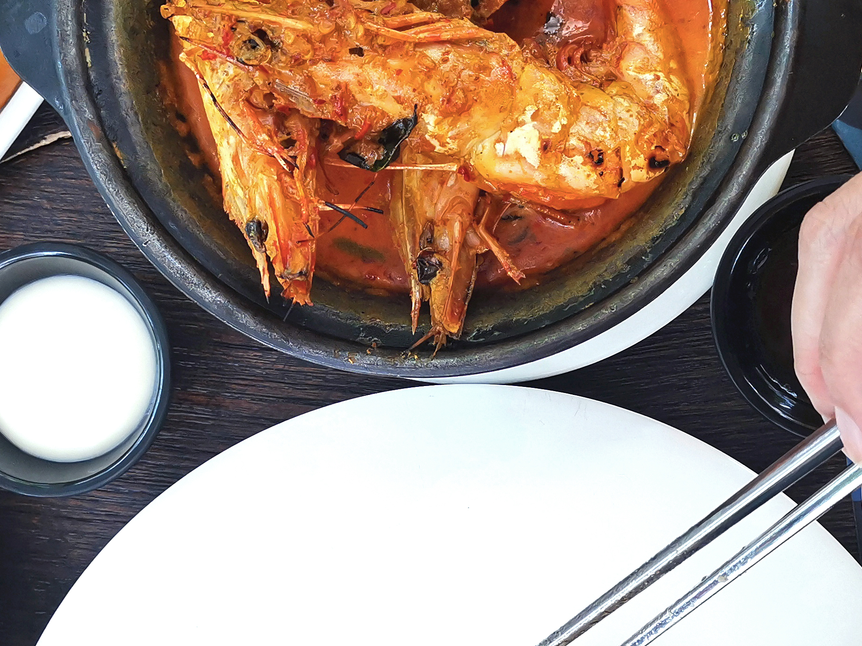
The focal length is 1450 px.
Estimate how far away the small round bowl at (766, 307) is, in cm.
39.3
